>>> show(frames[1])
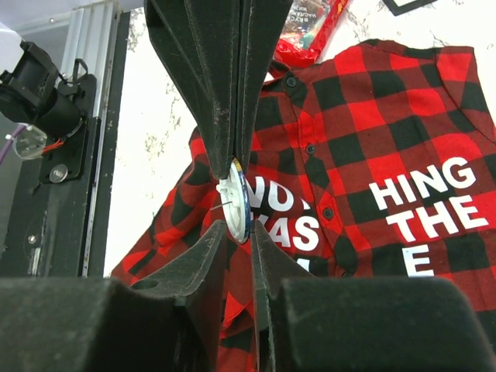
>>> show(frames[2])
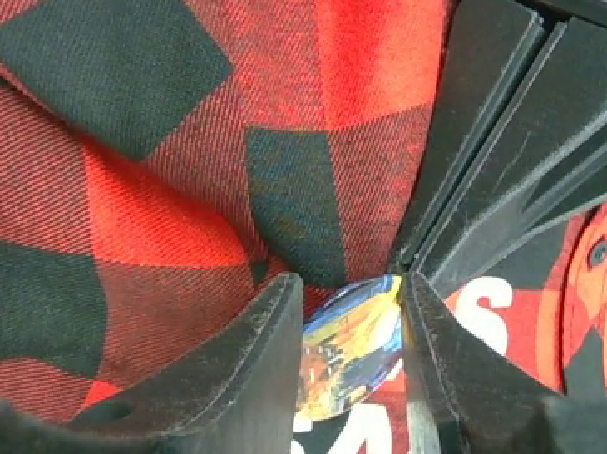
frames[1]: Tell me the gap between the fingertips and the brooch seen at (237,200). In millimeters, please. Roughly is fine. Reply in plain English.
I'd put it at 21 mm.

